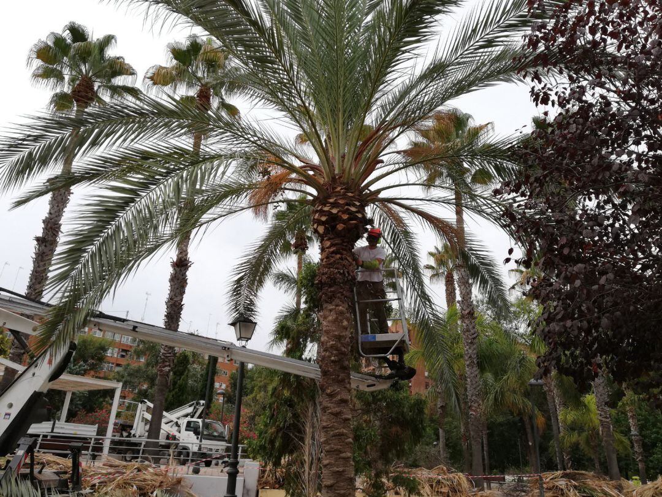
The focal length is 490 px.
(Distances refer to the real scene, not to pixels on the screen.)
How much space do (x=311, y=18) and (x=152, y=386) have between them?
4125 centimetres

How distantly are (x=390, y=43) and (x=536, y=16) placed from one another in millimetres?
2076

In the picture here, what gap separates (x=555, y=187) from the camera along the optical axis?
725 cm

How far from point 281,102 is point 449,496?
10.7 m

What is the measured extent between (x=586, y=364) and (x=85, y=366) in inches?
1716

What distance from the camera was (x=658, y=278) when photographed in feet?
17.0

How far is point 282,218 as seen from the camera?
10719 mm

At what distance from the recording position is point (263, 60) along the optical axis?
286 inches

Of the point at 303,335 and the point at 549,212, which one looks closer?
the point at 549,212

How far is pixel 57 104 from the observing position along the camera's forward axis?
1404cm

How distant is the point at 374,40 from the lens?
7.55 meters

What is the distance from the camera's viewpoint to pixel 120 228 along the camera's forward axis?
19.7 feet

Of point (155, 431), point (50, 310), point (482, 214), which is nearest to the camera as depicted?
point (50, 310)

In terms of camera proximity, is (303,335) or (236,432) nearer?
(236,432)

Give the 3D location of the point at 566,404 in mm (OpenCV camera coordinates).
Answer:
(12183, 8069, 25625)

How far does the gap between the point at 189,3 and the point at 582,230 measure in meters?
5.66

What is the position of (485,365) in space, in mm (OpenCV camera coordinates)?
(7107, 5376, 22703)

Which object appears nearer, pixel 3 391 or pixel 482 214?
pixel 3 391

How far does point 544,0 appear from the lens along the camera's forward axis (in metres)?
6.91

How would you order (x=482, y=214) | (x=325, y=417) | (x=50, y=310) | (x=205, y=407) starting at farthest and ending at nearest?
(x=205, y=407), (x=482, y=214), (x=325, y=417), (x=50, y=310)

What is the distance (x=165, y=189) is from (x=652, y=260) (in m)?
5.64

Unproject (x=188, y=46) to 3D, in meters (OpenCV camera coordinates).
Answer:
(-4.90, -6.93, 16.98)

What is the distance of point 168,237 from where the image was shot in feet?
23.0
